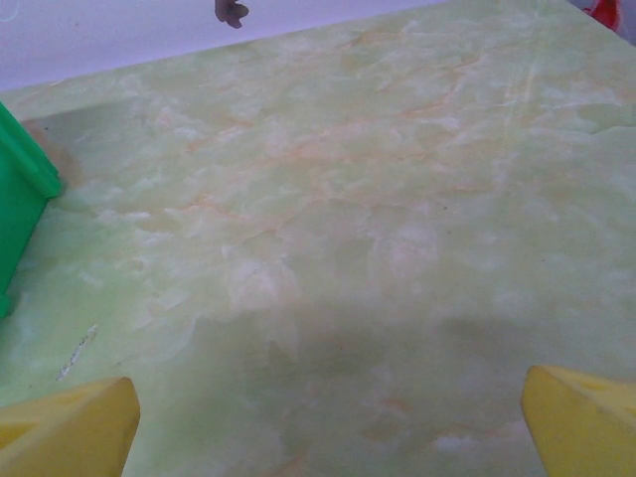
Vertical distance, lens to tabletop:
153 millimetres
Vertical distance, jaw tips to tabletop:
59 millimetres
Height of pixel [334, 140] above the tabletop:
0 millimetres
